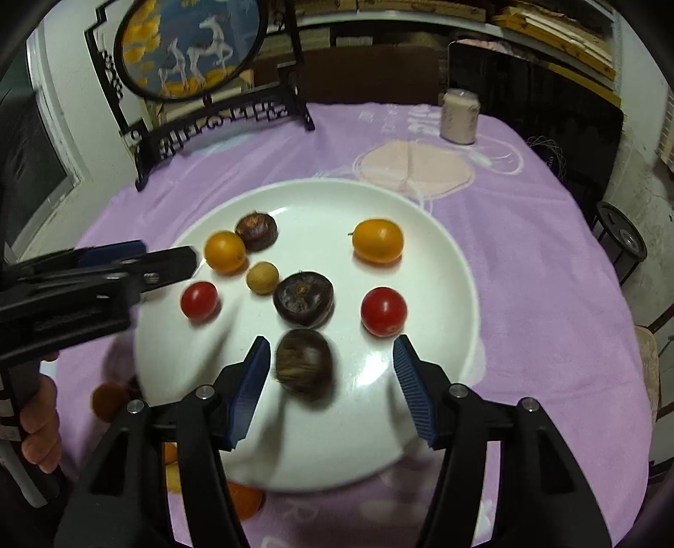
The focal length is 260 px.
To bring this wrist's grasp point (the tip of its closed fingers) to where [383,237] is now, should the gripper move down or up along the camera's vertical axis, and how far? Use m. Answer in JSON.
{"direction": "up", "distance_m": 0.064}

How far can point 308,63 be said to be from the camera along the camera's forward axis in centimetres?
82.8

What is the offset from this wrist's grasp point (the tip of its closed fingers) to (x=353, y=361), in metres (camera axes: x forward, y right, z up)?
(0.033, 0.012, -0.019)

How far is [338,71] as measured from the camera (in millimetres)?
840

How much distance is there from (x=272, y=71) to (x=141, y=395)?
4.109 ft

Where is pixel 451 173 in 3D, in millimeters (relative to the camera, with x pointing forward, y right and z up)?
(288, 150, 129)

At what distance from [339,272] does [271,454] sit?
0.142 m

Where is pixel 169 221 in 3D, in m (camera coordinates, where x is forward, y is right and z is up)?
(0.293, -0.220, 0.072)

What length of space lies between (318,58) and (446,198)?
1.007 m

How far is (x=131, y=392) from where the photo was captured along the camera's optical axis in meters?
0.135

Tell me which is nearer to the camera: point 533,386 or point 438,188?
point 533,386

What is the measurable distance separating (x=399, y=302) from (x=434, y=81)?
1.085 meters

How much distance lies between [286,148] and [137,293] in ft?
1.218

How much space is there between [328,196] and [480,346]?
0.188 meters

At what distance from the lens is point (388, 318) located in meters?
0.152

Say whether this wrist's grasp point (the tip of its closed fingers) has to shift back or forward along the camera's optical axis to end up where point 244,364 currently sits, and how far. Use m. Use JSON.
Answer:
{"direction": "back", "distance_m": 0.037}

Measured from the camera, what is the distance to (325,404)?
0.145 metres

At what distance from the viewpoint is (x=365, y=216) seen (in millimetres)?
232

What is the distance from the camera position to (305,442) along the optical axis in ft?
0.425

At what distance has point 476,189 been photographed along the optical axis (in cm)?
26.4

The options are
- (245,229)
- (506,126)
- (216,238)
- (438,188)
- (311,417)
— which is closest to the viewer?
(311,417)

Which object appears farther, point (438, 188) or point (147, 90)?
point (147, 90)

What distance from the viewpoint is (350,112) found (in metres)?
0.477

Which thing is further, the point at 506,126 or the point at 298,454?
the point at 506,126

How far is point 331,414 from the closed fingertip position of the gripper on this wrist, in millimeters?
49

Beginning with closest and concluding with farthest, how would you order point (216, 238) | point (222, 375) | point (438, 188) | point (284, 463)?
point (222, 375) < point (284, 463) < point (216, 238) < point (438, 188)

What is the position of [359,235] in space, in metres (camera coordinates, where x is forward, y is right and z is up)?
(0.194, 0.020, 0.030)
